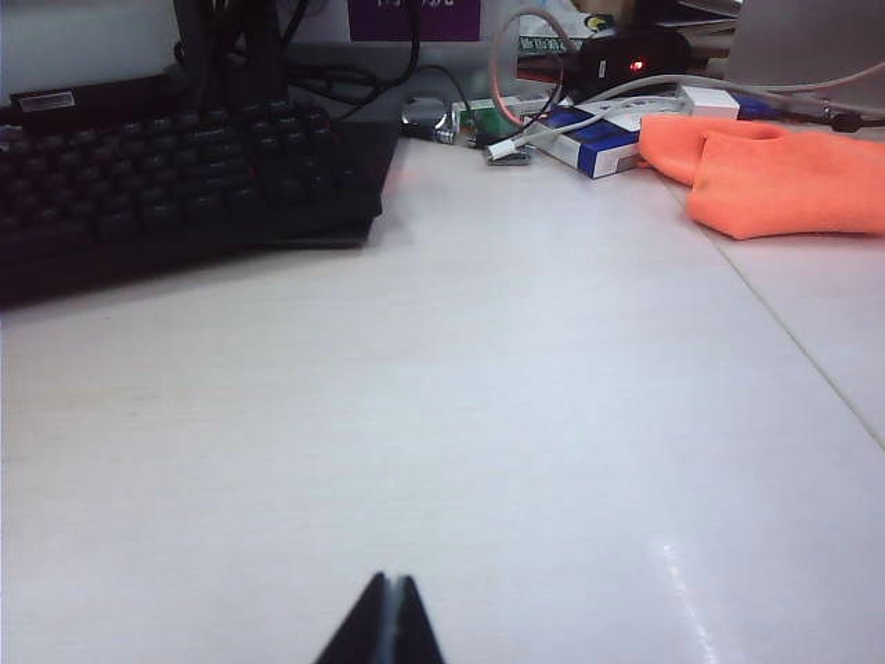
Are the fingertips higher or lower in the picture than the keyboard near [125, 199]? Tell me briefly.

In the picture, the fingertips appear lower than the keyboard near [125, 199].

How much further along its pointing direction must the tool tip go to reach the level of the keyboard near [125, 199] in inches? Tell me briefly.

Around 11.7 inches forward.

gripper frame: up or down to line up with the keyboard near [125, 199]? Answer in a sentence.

Move down.

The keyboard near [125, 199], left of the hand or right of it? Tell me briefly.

My answer: left.

